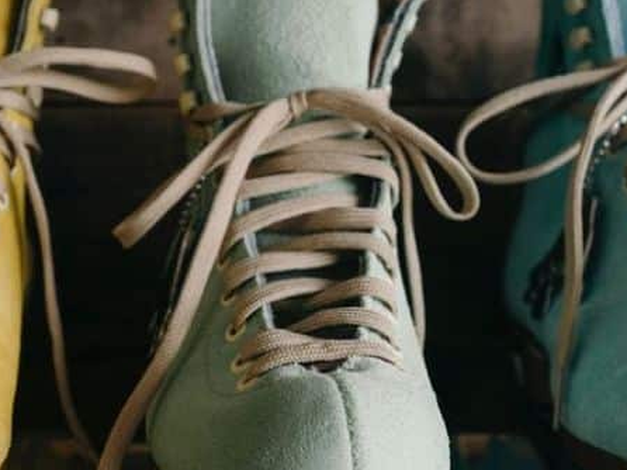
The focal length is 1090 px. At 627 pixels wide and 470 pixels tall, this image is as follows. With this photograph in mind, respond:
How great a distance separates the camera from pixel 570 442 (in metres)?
0.47

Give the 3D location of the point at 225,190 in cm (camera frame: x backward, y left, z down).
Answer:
(-44, 4, -2)

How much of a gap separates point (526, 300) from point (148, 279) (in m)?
0.23

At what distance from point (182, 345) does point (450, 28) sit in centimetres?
31

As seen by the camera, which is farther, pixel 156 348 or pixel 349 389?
pixel 156 348

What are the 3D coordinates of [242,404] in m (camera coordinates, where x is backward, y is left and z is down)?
(-0.38, 0.03, 0.06)

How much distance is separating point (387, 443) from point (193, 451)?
8 cm

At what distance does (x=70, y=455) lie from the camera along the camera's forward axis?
1.76 ft

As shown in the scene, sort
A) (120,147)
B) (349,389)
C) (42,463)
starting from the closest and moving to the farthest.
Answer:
(349,389) → (42,463) → (120,147)

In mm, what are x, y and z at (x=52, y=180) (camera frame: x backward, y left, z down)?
(-641, 153, -31)

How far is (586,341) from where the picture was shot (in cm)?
48

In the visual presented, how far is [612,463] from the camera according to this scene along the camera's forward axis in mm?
437

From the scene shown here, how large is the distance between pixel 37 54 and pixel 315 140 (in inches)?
5.0

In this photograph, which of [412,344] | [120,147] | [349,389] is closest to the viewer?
[349,389]

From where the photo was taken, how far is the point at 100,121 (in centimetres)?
64

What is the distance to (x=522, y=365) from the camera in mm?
578

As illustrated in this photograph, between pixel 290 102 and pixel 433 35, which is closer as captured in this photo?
pixel 290 102

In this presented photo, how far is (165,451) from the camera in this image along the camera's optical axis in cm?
41

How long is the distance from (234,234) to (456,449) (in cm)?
19

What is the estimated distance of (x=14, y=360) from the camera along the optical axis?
45cm

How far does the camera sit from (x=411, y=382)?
39 centimetres

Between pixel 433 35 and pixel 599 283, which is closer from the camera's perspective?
pixel 599 283

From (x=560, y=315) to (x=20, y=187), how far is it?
0.25m
